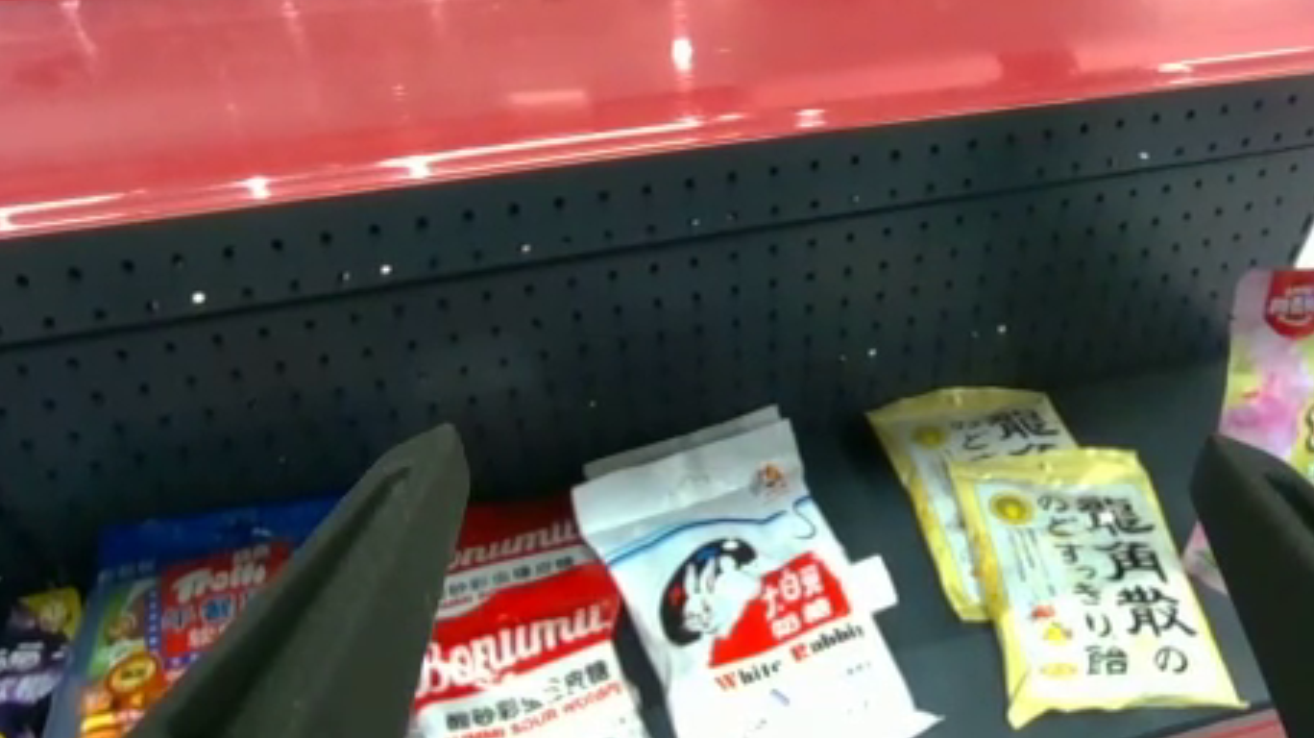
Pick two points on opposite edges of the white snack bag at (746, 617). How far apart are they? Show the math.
Actual span ≈ 12.1 cm
Endpoints: (655, 663), (849, 567)
Span in the image = √((849 - 655)² + (663 - 567)²) = 216 px
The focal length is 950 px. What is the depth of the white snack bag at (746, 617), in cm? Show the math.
Depth = focal length · actual span / span in the image = 950 · 12.1 / 216 = 53.2 cm
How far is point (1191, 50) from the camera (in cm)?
19.2
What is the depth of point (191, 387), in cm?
53.0
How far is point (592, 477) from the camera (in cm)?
62.1
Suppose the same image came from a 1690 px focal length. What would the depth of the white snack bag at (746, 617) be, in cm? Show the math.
Depth = focal length · actual span / span in the image = 1690 · 12.1 / 216 = 94.7 cm
